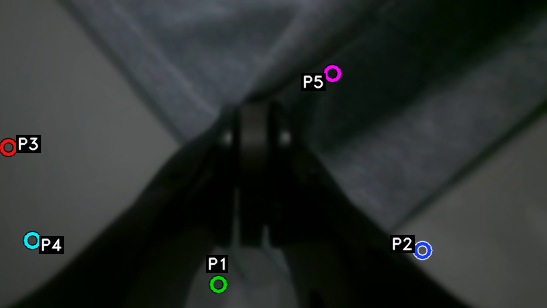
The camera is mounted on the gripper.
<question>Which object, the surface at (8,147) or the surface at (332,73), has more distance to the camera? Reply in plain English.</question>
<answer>Between the surface at (8,147) and the surface at (332,73), the object deeper in the scene is the surface at (8,147).</answer>
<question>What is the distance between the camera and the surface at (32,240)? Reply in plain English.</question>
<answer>From where the picture was taken, the surface at (32,240) is about 21.6 cm away.</answer>
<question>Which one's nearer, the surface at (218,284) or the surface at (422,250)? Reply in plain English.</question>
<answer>In the depth comparison of the surface at (218,284) and the surface at (422,250), the closer one is the surface at (422,250).</answer>
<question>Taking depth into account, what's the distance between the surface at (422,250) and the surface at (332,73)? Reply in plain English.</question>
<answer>A string stretched from the surface at (422,250) to the surface at (332,73) would measure 7.9 cm.</answer>
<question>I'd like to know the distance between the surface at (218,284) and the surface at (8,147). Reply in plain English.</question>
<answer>Between the surface at (218,284) and the surface at (8,147), the distance is 17.2 cm.</answer>
